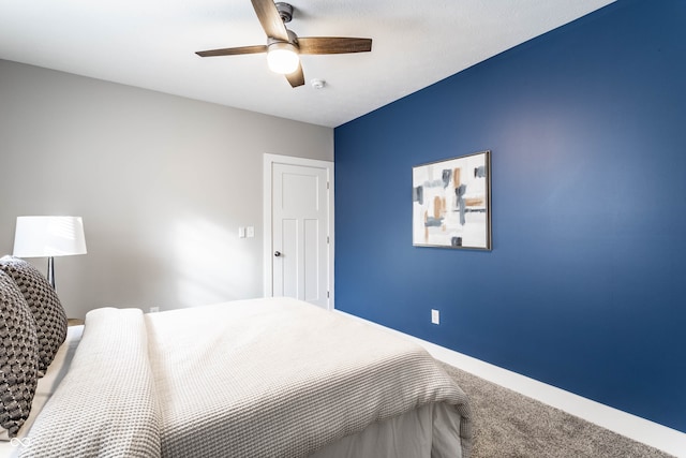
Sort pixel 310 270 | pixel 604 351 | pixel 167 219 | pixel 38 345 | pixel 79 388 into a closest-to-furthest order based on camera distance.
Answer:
pixel 79 388, pixel 38 345, pixel 604 351, pixel 167 219, pixel 310 270

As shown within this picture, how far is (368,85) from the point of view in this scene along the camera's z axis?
116 inches

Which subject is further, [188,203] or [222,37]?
[188,203]

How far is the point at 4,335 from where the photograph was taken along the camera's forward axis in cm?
90

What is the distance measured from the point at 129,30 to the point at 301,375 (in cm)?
241

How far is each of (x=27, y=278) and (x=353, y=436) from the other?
146 centimetres

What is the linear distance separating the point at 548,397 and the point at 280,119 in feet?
11.7

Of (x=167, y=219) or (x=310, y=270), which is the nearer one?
(x=167, y=219)

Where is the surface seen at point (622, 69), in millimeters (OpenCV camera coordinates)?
(1598, -914, 1857)

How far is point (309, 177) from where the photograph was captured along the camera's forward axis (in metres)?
4.04

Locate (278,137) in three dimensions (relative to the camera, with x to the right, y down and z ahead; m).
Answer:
(-0.75, -1.06, 3.77)

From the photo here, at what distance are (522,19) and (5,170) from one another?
12.5ft

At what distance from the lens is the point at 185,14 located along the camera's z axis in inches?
76.9

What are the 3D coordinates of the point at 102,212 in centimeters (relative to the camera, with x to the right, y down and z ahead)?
(-209, -14, 282)

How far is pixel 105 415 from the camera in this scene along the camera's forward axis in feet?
2.66

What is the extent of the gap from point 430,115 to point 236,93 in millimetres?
1849

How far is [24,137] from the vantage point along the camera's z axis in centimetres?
254

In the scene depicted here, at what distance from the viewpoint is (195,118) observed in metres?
3.26

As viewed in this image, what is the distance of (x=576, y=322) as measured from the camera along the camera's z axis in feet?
6.68

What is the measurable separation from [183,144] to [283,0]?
189 cm

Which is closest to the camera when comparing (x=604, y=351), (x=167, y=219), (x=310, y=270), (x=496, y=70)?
(x=604, y=351)

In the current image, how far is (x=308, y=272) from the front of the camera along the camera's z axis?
13.2 ft

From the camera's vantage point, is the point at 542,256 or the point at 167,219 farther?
the point at 167,219
